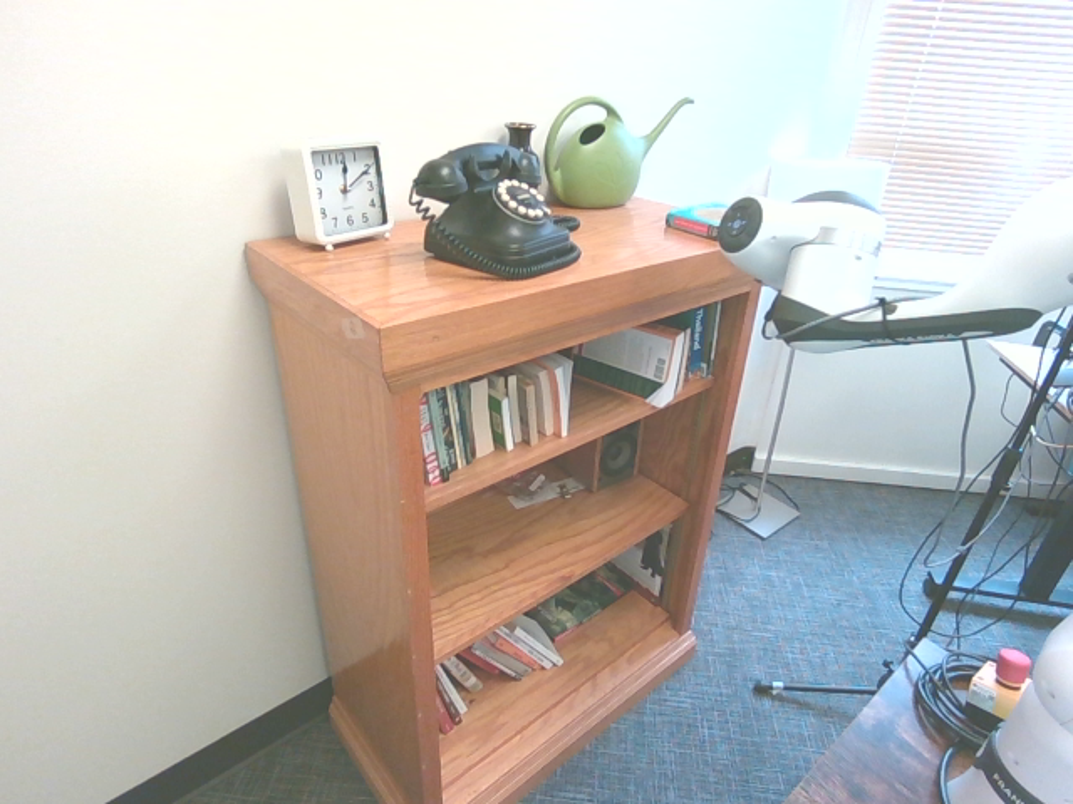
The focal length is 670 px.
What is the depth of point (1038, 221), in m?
0.584
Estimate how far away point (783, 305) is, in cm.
77.0
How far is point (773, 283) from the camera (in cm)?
86.8
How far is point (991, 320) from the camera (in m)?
0.622
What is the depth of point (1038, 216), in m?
0.585
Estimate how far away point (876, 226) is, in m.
0.736
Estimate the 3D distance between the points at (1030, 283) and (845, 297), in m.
0.171
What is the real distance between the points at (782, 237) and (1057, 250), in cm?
25.9
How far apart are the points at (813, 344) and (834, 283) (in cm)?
6.8
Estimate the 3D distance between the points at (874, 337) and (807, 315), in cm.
7.2
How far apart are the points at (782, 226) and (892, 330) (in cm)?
16.9
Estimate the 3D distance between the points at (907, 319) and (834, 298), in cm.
8.1
